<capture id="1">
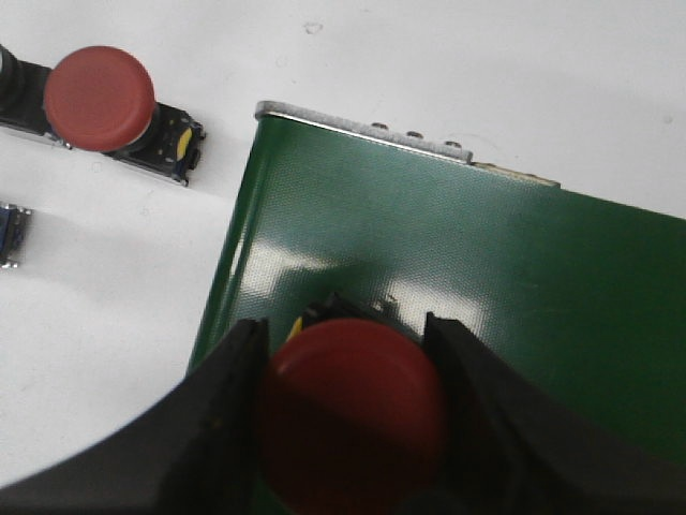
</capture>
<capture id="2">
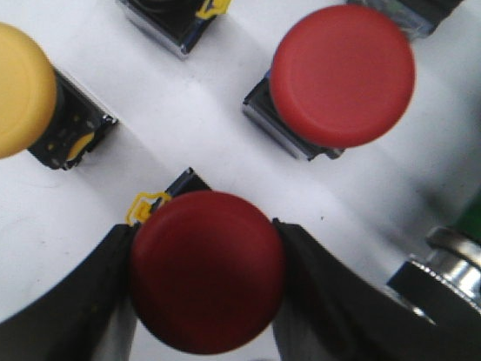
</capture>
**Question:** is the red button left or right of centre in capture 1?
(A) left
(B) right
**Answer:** A

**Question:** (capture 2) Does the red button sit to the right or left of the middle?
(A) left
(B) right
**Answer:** B

